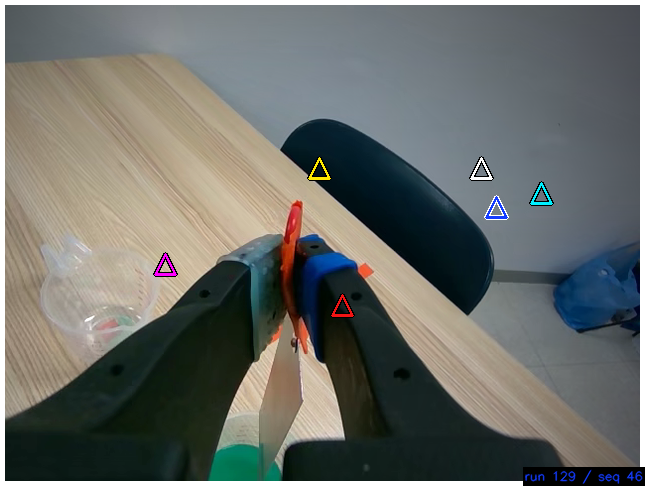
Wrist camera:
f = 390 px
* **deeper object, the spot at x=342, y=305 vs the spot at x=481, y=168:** The spot at x=481, y=168
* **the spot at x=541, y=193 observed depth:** 132.7 cm
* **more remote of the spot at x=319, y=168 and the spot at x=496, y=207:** The spot at x=496, y=207
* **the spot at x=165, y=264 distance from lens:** 47.7 cm
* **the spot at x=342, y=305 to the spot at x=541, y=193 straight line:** 145.3 cm
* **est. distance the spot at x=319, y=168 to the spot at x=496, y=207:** 88.4 cm
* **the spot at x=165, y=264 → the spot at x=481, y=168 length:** 101.8 cm
